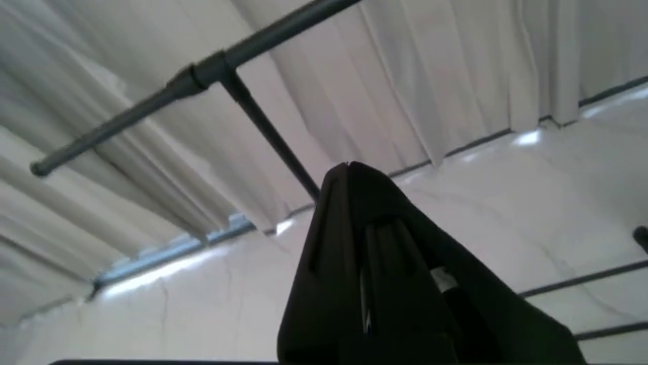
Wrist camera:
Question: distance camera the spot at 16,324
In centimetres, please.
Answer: 248.1 cm.

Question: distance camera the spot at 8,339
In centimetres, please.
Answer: 242.5 cm.

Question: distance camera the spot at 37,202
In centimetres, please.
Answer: 170.7 cm.

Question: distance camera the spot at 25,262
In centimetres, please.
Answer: 189.3 cm.

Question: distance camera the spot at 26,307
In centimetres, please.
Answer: 234.3 cm.

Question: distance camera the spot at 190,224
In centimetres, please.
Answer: 181.8 cm.

